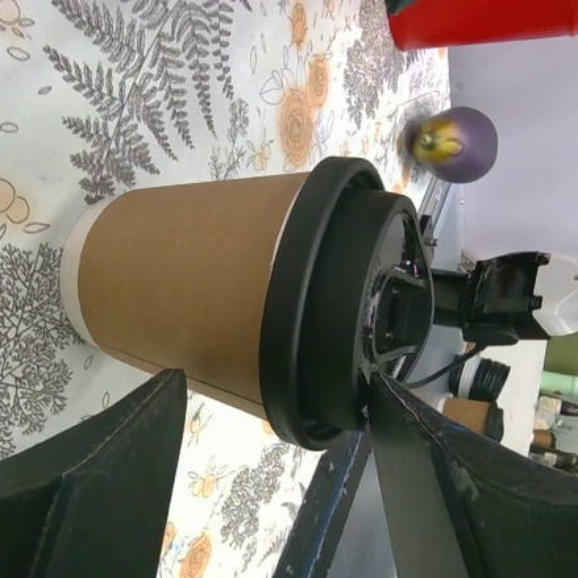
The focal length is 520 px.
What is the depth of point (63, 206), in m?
0.173
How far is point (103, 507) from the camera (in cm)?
8.3
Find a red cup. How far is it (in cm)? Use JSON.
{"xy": [429, 23], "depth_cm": 40.5}
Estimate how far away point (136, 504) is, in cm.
10.2
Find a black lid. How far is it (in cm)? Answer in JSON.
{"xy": [350, 302], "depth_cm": 12.6}
